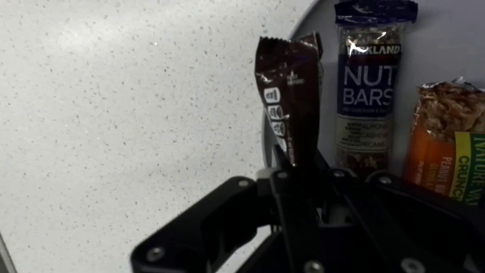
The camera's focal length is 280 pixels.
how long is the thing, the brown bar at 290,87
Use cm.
5.4 centimetres
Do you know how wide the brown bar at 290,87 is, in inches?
1.1 inches
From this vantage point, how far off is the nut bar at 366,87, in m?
0.174 metres
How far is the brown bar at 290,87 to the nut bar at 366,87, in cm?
7.4 centimetres
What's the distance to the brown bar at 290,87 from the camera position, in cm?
12.6 centimetres
